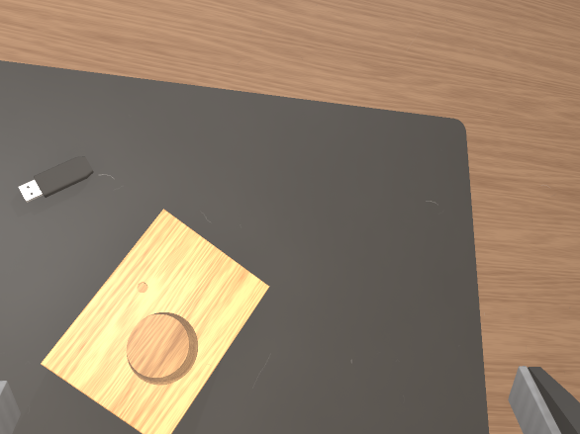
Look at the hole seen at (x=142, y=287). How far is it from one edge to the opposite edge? About 6 mm
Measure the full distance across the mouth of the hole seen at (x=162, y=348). About 42 mm
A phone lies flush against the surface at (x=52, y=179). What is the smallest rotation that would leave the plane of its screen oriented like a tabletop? About 0°
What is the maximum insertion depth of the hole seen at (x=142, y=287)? About 4 mm
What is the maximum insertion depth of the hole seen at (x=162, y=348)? About 50 mm
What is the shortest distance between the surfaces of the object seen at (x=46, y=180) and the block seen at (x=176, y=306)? About 62 mm
